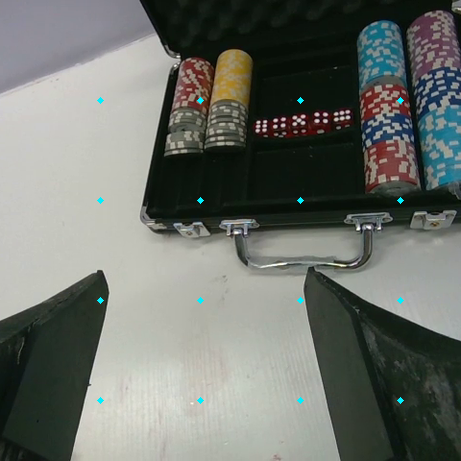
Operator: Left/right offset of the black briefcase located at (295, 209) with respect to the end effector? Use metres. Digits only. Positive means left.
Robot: -0.068
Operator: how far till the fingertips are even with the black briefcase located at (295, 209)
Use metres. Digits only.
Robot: 0.131
